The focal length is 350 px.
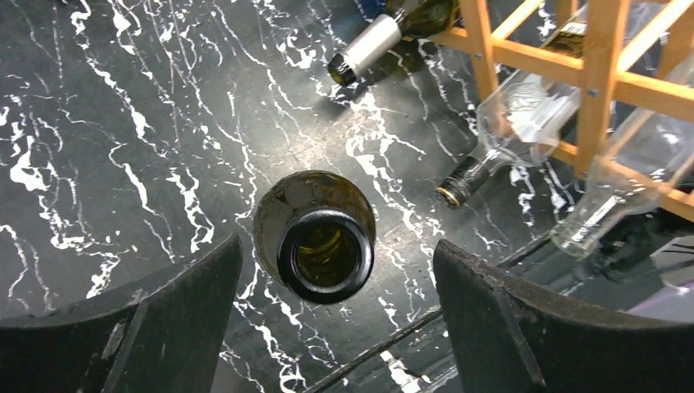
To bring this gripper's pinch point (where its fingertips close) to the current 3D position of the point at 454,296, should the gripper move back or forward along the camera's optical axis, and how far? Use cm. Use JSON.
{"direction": "back", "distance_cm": 2.8}

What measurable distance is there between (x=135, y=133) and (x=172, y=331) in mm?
352

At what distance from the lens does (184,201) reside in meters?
0.380

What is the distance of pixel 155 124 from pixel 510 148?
0.362m

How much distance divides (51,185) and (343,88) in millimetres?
327

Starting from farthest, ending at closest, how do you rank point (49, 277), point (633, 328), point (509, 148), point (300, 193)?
point (49, 277) → point (509, 148) → point (300, 193) → point (633, 328)

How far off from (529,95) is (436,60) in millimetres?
126

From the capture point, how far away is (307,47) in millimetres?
396

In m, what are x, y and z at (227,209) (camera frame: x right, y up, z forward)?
(-0.123, -0.010, 0.385)

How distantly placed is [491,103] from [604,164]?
0.353ft

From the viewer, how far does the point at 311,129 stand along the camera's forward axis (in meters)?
0.395

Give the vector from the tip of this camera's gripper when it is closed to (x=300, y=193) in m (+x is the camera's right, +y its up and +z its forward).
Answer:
(-0.020, 0.021, 0.049)

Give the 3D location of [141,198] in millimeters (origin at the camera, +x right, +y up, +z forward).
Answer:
(-213, 1, 375)

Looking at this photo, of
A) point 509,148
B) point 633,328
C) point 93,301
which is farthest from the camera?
point 509,148

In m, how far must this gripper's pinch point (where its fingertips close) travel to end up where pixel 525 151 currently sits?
0.261

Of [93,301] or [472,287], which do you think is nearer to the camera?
[93,301]

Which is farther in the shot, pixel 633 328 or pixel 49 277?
pixel 49 277

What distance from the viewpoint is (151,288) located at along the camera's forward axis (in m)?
0.089

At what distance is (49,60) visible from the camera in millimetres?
367

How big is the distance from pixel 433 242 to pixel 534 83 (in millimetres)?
192

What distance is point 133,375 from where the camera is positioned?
7.3 cm

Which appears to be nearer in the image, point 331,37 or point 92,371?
point 92,371

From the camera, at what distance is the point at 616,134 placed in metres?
0.281

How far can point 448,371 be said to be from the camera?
0.409 meters

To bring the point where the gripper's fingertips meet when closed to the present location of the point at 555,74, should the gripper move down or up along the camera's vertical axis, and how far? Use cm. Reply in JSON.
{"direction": "up", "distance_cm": 11.9}

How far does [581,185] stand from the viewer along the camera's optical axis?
429 millimetres

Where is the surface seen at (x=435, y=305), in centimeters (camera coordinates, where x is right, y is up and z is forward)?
(11.0, -12.2, 40.8)
